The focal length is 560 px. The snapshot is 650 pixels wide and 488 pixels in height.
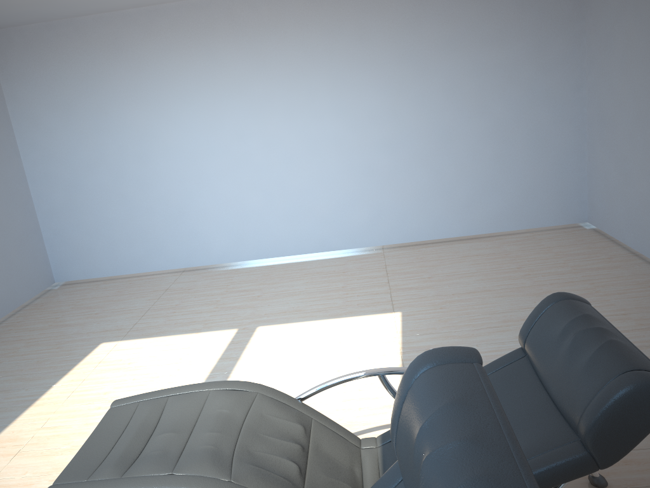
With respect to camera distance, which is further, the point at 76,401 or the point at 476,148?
the point at 476,148

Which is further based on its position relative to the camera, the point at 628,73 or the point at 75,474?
the point at 628,73

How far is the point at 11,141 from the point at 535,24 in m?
5.81

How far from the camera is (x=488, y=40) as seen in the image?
5.86 meters

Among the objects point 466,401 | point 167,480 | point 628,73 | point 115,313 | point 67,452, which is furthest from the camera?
point 115,313

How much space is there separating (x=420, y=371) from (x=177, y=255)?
18.9ft

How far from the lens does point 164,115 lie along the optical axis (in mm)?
6236

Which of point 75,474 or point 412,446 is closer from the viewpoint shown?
point 412,446

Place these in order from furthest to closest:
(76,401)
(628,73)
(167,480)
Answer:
(628,73), (76,401), (167,480)

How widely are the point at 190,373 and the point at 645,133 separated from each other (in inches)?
167

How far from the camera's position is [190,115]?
622cm

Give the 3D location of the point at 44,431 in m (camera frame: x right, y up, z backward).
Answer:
(-1.79, -1.20, -3.60)

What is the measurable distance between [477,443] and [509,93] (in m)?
5.66

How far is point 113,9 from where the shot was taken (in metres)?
5.84

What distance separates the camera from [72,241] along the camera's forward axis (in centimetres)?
669

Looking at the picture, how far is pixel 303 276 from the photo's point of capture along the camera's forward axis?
19.5ft

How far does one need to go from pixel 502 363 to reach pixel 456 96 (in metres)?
4.31

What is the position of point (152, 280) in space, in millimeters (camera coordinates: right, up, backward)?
(-2008, -424, -6533)

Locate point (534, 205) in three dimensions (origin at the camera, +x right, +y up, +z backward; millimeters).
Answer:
(2350, 430, -6305)

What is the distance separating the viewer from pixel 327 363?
13.1 ft

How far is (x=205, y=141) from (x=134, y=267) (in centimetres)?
177

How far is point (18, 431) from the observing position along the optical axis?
3642 millimetres

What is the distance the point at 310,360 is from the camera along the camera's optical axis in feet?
13.3
